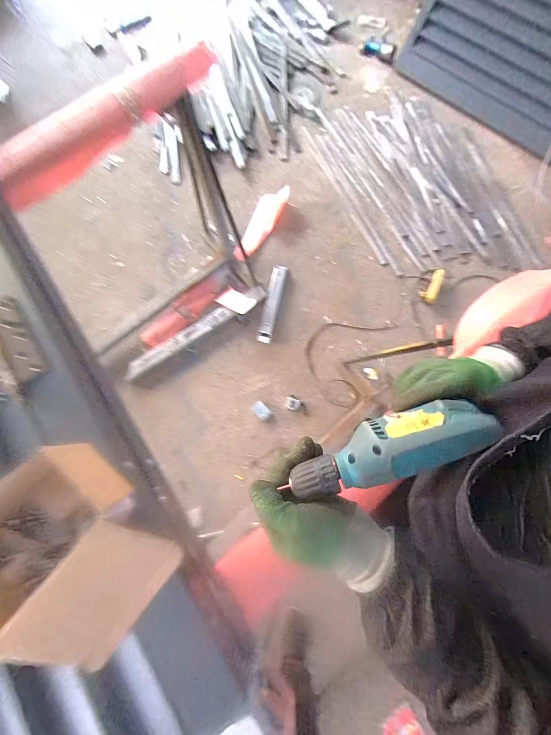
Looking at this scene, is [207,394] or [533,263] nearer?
[207,394]

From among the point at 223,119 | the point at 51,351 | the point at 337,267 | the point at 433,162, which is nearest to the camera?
the point at 51,351

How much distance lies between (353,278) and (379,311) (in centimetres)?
24.1

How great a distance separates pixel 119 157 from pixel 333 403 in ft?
6.54

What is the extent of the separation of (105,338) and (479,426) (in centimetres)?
162.4

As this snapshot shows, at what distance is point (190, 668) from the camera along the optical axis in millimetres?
389

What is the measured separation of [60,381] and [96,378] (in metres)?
0.07

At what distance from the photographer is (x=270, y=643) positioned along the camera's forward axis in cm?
112.0

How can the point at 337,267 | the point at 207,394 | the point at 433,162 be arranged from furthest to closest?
1. the point at 433,162
2. the point at 337,267
3. the point at 207,394

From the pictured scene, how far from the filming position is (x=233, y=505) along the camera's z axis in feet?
4.33

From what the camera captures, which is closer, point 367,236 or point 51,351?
point 51,351

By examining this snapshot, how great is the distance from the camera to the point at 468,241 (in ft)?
5.82

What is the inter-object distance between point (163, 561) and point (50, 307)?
0.50 m

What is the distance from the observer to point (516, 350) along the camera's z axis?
1.267 feet

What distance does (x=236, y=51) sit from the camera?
74.11 inches

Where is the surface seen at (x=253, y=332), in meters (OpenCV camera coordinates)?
(-0.110, -0.175, 1.488)

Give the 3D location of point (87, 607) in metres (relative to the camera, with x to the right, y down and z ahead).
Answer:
(-0.216, 0.276, 0.338)

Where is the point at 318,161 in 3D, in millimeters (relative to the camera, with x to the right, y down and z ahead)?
(270, -1302, 1863)

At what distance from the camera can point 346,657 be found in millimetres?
1194

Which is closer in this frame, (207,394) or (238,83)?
(207,394)

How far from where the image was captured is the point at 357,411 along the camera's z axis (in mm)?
1325

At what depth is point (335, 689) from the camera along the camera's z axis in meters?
1.13

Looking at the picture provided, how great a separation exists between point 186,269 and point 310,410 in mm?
1007
